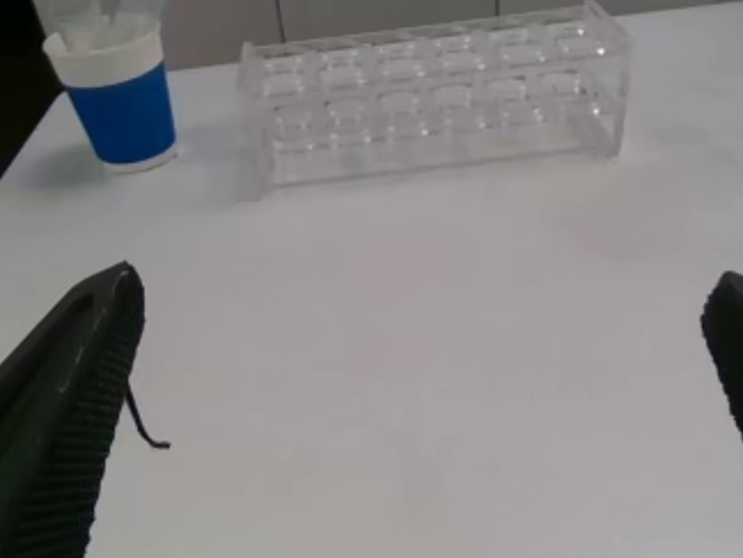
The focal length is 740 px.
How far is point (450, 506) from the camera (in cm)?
29.0
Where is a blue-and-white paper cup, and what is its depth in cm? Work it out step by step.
Pixel: (115, 79)
Edge pixels: (103, 48), (122, 171)
Size in the image = sqrt((122 - 103)**2 + (171 - 48)**2) = 124 px
Actual size ~ 8.5 cm
Depth = focal length * actual size / size in the image = 740 * 8.5 / 124 = 50.7 cm
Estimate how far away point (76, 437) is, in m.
0.09
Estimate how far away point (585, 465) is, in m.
0.30
